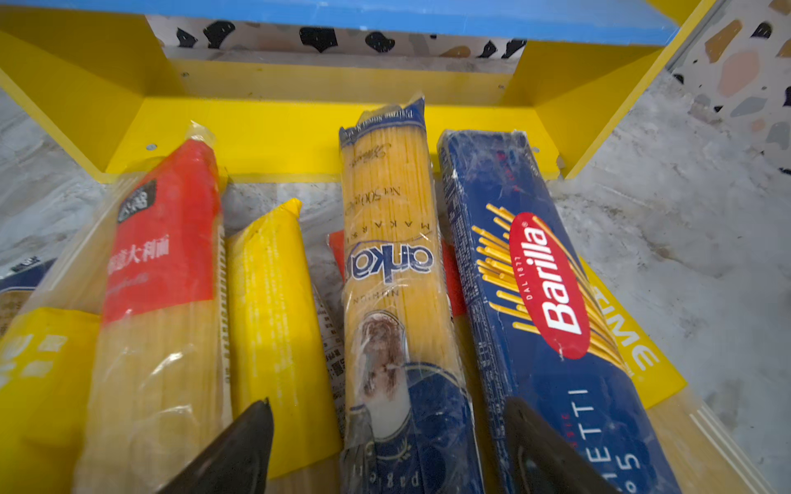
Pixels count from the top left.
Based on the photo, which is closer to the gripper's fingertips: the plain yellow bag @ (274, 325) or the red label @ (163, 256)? The plain yellow bag.
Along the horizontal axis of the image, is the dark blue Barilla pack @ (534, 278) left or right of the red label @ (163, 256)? Right.
